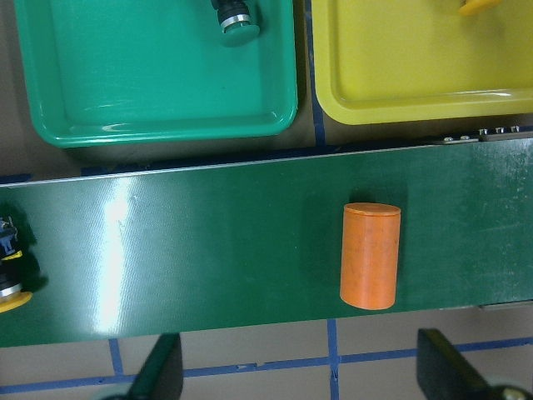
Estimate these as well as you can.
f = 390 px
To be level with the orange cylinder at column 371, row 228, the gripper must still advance 15.4 centimetres.
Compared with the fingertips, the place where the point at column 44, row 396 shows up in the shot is lower.
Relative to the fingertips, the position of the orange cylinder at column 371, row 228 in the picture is higher.
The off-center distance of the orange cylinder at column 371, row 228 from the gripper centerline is 7.0 centimetres to the right.
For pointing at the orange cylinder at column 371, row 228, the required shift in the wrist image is up.
